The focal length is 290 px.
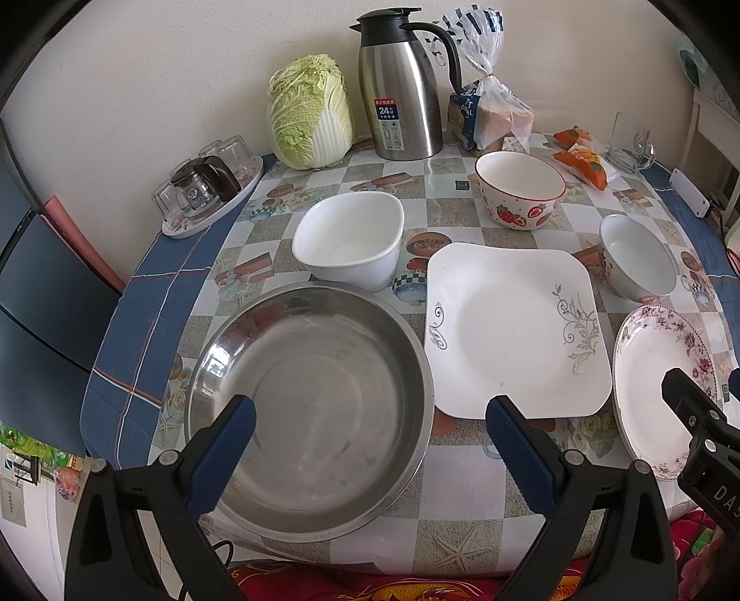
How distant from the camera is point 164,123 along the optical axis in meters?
0.46

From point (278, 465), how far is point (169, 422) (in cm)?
16.3

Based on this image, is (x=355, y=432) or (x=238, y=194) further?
(x=238, y=194)

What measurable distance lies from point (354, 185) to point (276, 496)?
0.42 meters

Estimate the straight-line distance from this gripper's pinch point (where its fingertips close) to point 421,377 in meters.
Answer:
0.09

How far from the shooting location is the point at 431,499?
0.18 metres

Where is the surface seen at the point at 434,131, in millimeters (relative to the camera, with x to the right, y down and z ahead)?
(110, -315, 395)

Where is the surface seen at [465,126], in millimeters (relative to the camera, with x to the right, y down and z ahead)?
(154, -306, 359)

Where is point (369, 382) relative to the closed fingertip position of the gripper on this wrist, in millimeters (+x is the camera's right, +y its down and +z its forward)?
(1, 22, 115)

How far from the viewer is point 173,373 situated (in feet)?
0.98

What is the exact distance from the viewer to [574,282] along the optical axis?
0.22m

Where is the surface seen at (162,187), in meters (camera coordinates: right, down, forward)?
(-0.448, -0.282, 0.446)

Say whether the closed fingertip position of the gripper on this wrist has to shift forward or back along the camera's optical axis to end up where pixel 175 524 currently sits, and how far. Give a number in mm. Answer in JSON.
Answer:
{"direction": "back", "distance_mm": 92}

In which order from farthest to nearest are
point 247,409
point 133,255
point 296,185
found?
point 133,255
point 296,185
point 247,409

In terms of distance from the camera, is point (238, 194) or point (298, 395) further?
point (238, 194)

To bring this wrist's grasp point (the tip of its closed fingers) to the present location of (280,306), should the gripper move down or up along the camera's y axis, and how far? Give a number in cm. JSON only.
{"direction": "up", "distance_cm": 4.7}

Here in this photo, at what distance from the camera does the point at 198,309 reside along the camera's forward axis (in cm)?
34.3

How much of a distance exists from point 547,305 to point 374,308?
0.17 m

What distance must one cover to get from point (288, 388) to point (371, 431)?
0.296 ft

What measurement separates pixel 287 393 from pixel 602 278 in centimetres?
36.6

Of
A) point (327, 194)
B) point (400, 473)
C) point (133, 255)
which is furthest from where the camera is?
point (133, 255)

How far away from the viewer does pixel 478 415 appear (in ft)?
0.61

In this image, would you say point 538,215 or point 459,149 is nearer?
point 538,215

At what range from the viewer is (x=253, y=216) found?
1.402 ft

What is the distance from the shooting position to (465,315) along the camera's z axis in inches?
9.95

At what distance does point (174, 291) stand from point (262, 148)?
409 millimetres

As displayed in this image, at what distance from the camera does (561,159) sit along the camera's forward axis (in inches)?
13.23
